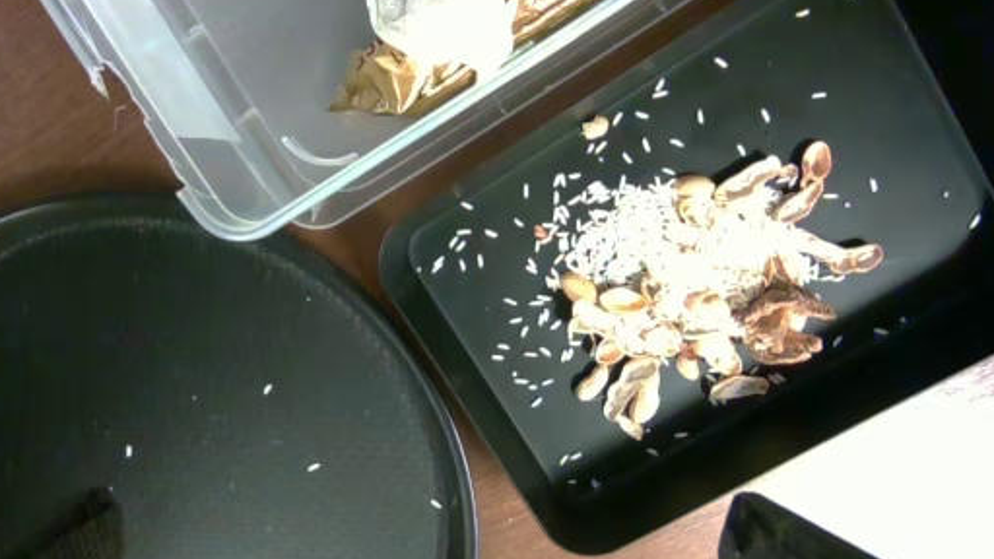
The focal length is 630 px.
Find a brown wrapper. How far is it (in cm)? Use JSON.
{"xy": [391, 86], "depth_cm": 28.2}
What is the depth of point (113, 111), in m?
0.326
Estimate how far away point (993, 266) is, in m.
0.296
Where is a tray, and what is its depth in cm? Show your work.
Position in the image: (870, 90)
Edges: (651, 58), (843, 427)
Span in pixels = √((843 - 651)² + (427 - 58)²) = 416 px
Actual span ≈ 19.4 cm
Distance from the camera = focal length × actual span / span in pixels = 630 × 19.4 / 416 = 29.4 cm
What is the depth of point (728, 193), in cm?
29.8
